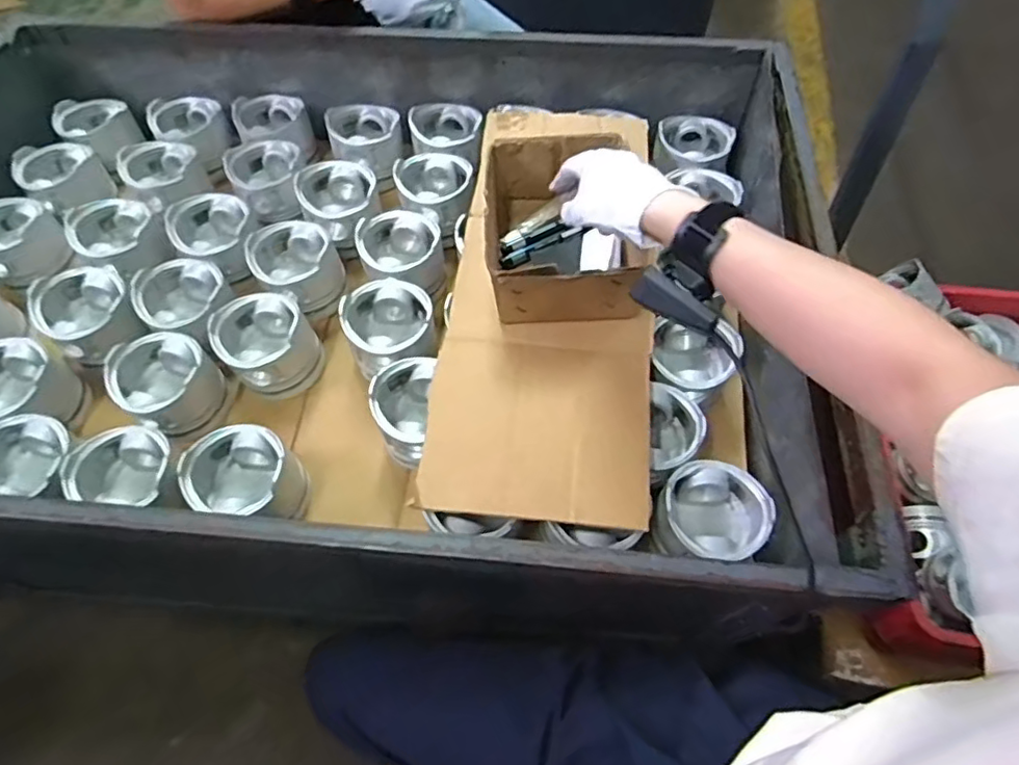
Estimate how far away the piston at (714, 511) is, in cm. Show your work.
Edge pixels: (654, 511), (776, 511)
Real span ≈ 12.5 cm
Span in pixels = 776 − 654 = 122 px
Focal length ≈ 630 px
Depth = focal length × real span ÷ span in pixels = 630 × 12.5 ÷ 122 = 64.5 cm
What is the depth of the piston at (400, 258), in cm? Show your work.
Edge pixels: (356, 252), (445, 252)
Real span ≈ 11.5 cm
Span in pixels = 445 − 356 = 89 px
Depth = focal length × real span ÷ span in pixels = 630 × 11.5 ÷ 89 = 81.4 cm
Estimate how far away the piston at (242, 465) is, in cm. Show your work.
Edge pixels: (176, 472), (306, 472)
Real span ≈ 13.9 cm
Span in pixels = 306 − 176 = 130 px
Depth = focal length × real span ÷ span in pixels = 630 × 13.9 ÷ 130 = 67.4 cm
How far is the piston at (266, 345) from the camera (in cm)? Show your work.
Edge pixels: (236, 298), (298, 393)
Real span ≈ 13.8 cm
Span in pixels = √((298 − 236)² + (393 − 298)²) = 113 px
Depth = focal length × real span ÷ span in pixels = 630 × 13.8 ÷ 113 = 76.9 cm
